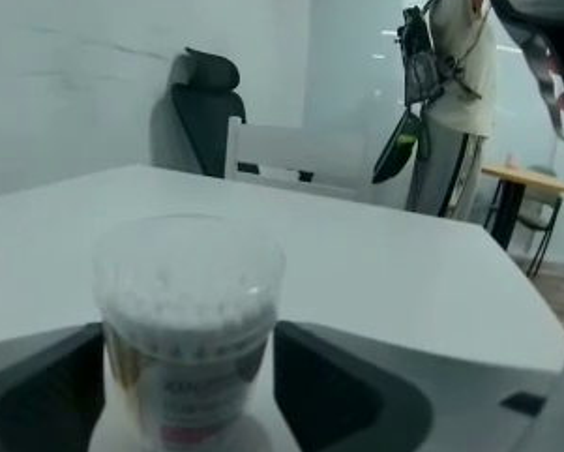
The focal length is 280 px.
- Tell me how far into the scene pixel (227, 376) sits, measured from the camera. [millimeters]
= 75
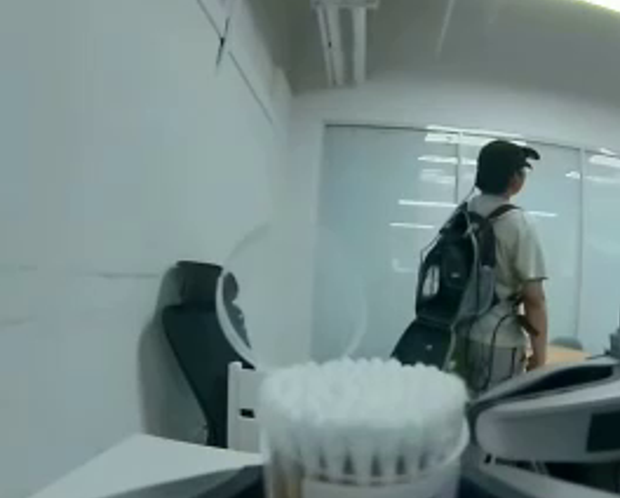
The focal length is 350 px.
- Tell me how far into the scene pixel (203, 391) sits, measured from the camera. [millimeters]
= 1075
